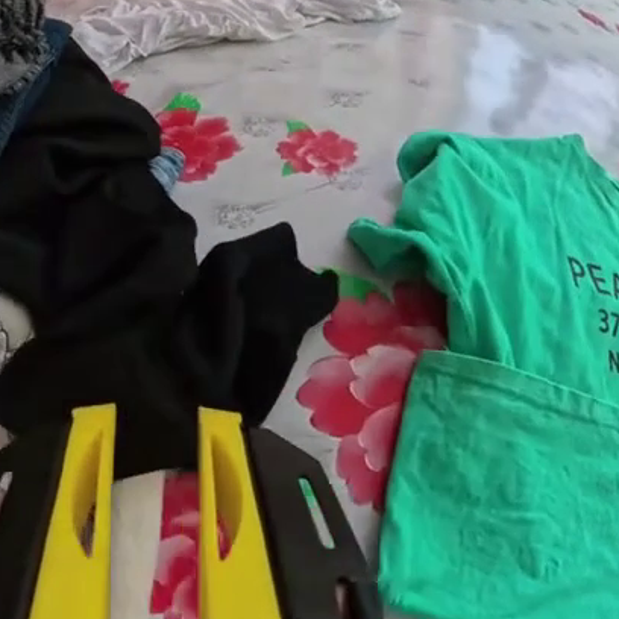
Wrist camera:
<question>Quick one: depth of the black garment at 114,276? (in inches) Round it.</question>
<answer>10</answer>
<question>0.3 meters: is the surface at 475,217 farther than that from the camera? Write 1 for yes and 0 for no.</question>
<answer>1</answer>
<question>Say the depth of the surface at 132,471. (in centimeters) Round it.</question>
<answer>22</answer>
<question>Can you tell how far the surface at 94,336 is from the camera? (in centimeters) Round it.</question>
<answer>22</answer>
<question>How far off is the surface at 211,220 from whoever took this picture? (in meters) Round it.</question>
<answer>0.40</answer>
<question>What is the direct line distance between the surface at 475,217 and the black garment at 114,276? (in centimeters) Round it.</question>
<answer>30</answer>
